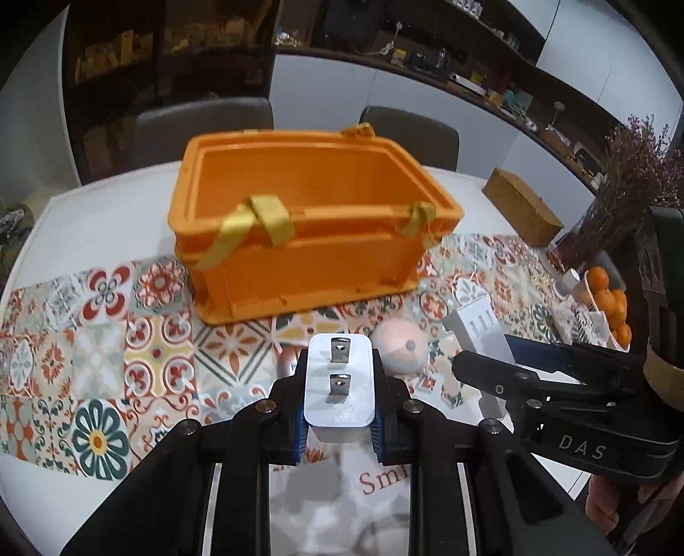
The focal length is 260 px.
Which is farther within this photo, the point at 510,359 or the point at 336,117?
the point at 336,117

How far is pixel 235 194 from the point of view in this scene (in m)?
0.331

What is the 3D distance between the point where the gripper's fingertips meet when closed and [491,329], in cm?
10.4

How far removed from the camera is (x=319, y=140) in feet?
1.026

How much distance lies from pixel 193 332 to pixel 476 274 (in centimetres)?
45.8

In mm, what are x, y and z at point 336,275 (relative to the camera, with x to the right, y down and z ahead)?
(-3, -18, 291)

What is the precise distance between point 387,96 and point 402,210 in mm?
956

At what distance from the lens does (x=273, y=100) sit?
720mm

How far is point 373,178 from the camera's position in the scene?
38.7 centimetres

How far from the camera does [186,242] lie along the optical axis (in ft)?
0.552

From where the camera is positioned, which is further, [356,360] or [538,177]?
[538,177]

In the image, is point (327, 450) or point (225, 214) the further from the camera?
point (225, 214)

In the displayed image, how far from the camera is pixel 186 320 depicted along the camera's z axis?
0.880 feet

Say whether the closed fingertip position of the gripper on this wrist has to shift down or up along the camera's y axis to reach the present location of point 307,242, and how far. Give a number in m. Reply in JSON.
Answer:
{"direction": "up", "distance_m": 0.075}

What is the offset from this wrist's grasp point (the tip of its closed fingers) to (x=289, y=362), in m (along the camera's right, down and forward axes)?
(-0.047, 0.033, 0.113)

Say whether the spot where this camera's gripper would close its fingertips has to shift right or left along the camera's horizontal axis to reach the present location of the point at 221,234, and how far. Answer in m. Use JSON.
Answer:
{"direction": "left", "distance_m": 0.082}

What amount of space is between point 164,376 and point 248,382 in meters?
0.096

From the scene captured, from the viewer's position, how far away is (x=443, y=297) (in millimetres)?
381

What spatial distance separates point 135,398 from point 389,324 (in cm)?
29.8

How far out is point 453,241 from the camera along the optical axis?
0.481m

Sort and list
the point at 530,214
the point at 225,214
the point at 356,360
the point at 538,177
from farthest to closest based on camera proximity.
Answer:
the point at 538,177 > the point at 530,214 > the point at 225,214 > the point at 356,360

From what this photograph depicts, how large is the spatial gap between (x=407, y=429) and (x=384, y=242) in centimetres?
20.4

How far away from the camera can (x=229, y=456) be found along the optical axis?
0.176ft

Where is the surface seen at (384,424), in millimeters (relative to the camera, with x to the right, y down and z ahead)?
(14, 41, 74)

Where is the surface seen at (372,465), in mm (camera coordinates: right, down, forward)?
(34, 176, 222)

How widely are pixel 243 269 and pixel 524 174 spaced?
185.4 cm

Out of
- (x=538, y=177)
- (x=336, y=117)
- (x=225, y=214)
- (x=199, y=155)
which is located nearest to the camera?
(x=199, y=155)
